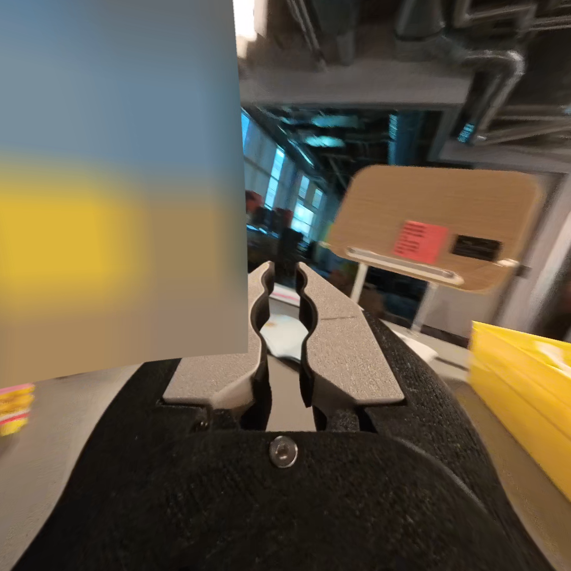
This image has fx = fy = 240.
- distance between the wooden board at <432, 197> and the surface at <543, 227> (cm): 406.7
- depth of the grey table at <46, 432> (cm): 16.0
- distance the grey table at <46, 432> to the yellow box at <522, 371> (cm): 45.6
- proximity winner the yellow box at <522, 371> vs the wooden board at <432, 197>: yellow box
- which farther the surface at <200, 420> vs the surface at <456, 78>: surface at <456, 78>
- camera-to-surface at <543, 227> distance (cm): 311.1
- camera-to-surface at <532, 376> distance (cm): 26.7
